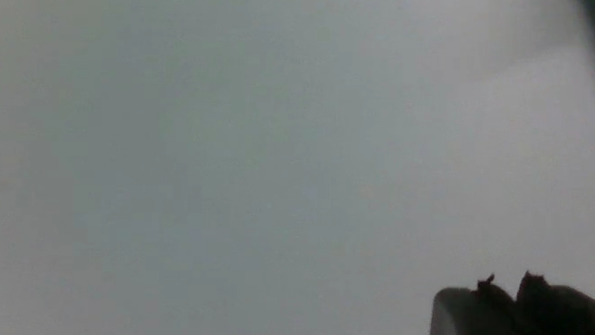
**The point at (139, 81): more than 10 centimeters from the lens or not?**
yes

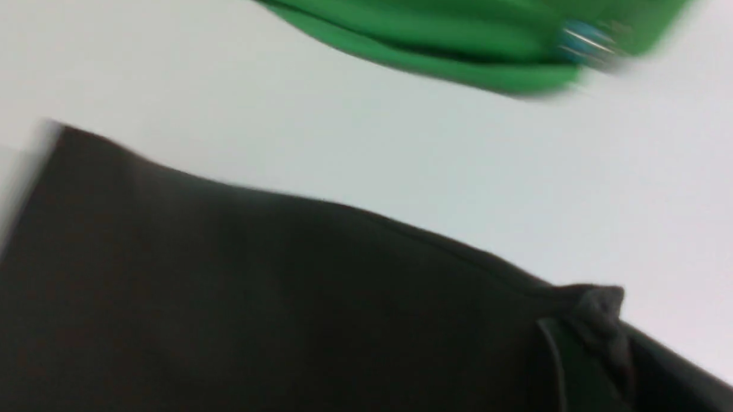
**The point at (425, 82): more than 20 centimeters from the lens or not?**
yes

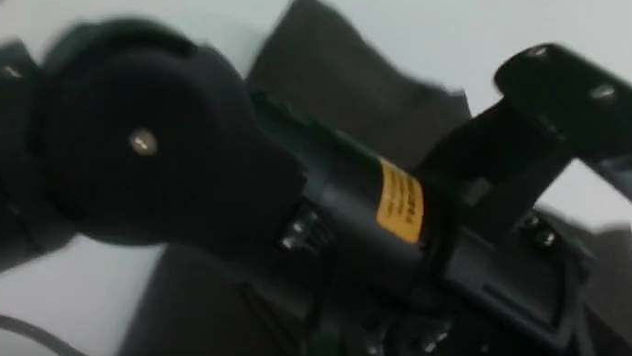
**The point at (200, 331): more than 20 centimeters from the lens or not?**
yes

